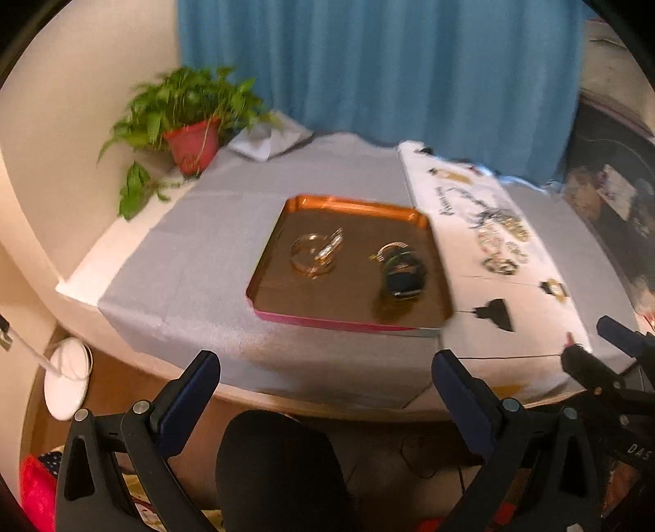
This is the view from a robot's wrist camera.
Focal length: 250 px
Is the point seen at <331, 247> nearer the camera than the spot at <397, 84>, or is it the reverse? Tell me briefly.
The point seen at <331, 247> is nearer the lens.
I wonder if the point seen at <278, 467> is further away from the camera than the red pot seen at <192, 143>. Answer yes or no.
No
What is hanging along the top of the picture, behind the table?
It is a blue curtain.
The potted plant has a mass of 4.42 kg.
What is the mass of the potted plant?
4.42 kg
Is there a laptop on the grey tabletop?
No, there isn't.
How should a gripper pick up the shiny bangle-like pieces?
Gently, by the rim.
